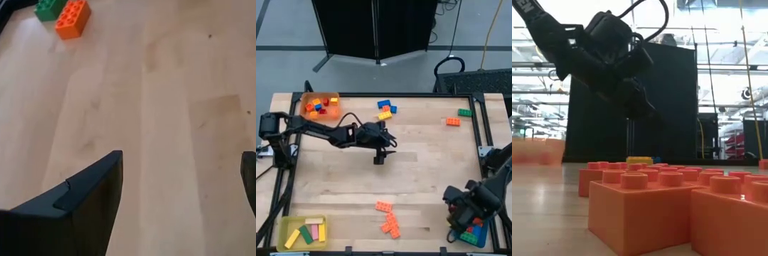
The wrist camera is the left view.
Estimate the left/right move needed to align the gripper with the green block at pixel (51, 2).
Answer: 19 cm to the left.
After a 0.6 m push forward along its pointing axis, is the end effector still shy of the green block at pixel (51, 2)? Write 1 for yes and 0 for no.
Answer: 0
